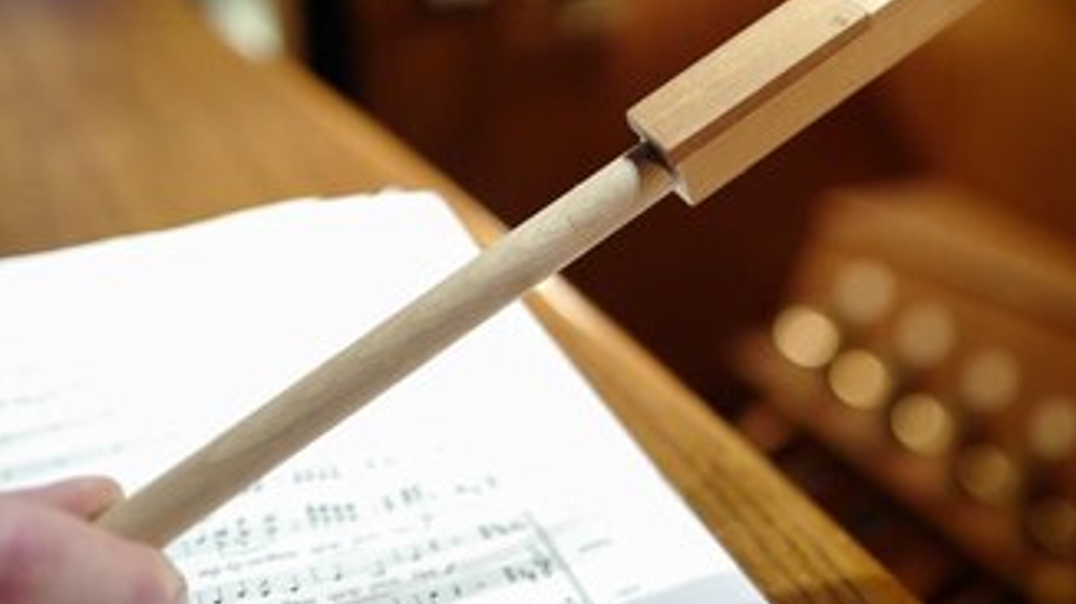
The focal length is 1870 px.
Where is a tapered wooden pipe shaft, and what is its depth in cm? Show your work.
Location: (394, 351)
Opposite edges: (123, 536), (658, 166)
Span in pixels = sqrt((658 - 123)^2 + (536 - 166)^2) = 650 px
Real span ≈ 15.1 cm
Depth = focal length * real span / span in pixels = 1870 * 15.1 / 650 = 43.4 cm
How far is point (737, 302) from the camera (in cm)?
127.3
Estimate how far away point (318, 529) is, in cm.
50.8
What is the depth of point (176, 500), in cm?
43.3
